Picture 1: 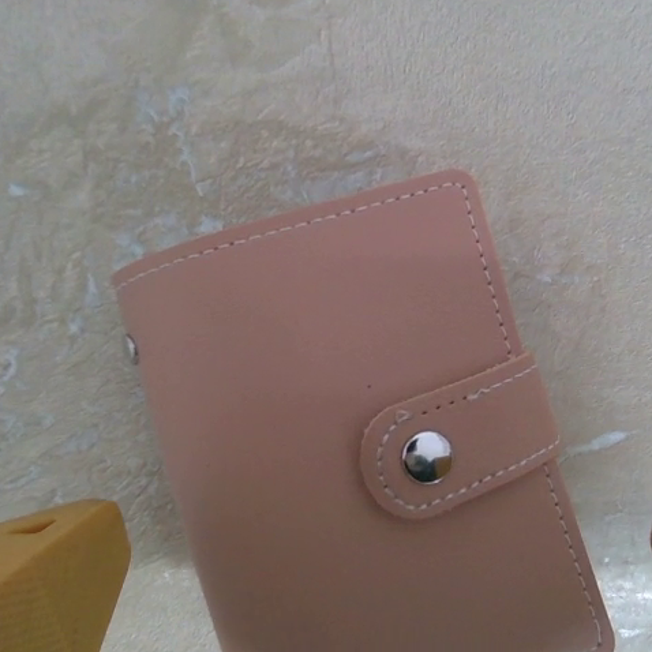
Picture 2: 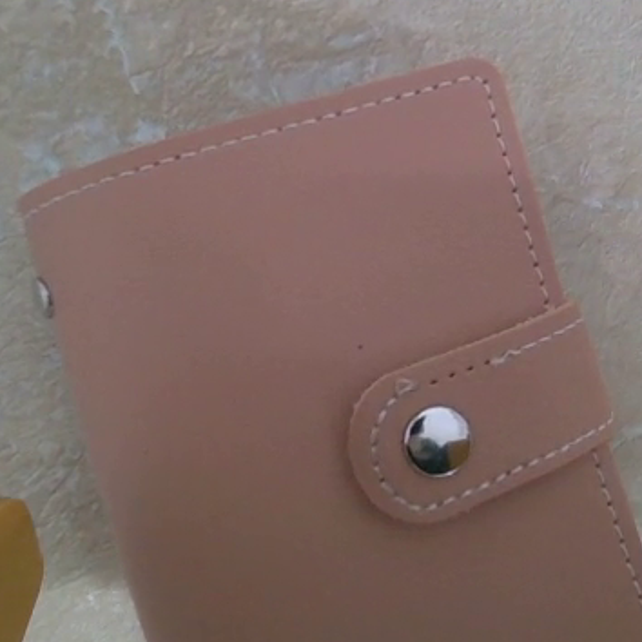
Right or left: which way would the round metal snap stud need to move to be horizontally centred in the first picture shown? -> left
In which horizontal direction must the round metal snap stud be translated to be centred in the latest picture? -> left
